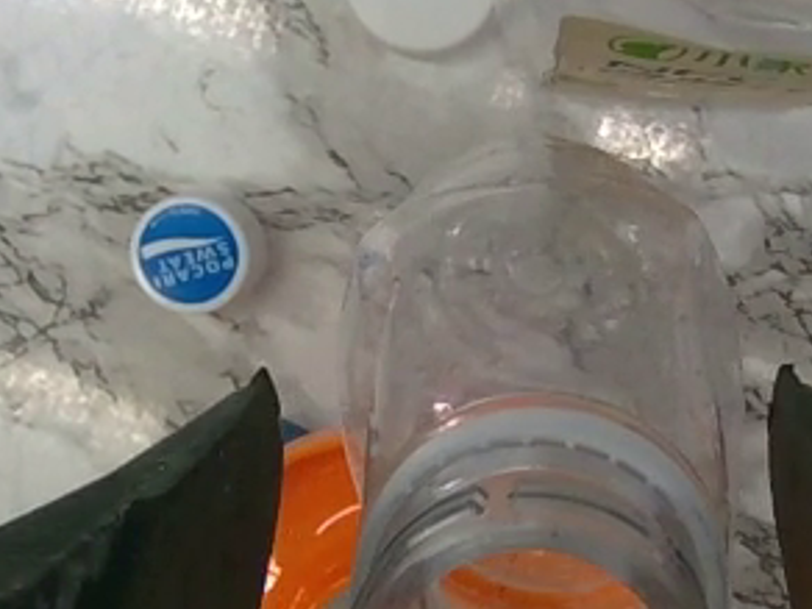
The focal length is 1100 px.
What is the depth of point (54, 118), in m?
0.274
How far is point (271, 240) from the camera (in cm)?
28.0
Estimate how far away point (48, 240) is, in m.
0.278
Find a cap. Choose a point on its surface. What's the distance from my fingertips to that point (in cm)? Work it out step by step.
Where the fingertips would meet: at (524, 409), depth ≈ 14.9 cm
Cap: at (193, 246), depth ≈ 26.5 cm
Forward = object depth - fingertip depth = 26.5 - 14.9 = 11.6 cm
Right of the fingertips ≈ -8.5 cm
Down from the fingertips ≈ -2.4 cm
Total distance = √(forward² + right² + down²) = √(11.6² + (-8.5)² + (-2.4)²) = 14.6 cm
